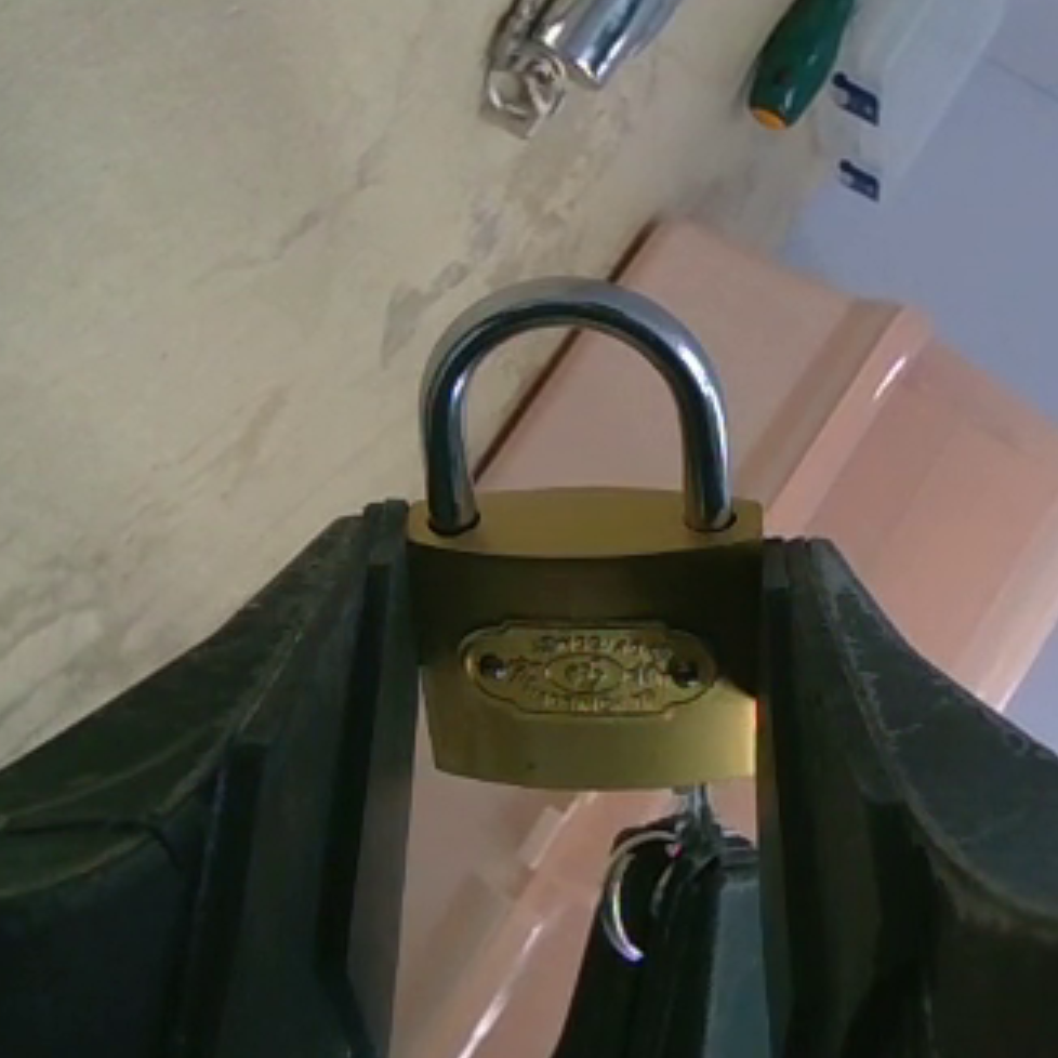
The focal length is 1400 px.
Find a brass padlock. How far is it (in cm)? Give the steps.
Pixel: (585, 585)
Endpoints: (585, 280), (585, 787)
Size in the image = 787 − 280 = 507 px
Physical size ≈ 4.9 cm
Distance from the camera = focal length × physical size / size in the image = 1400 × 4.9 / 507 = 13.5 cm
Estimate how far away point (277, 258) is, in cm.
33.2
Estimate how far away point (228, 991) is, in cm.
7.1
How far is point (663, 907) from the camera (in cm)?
16.6
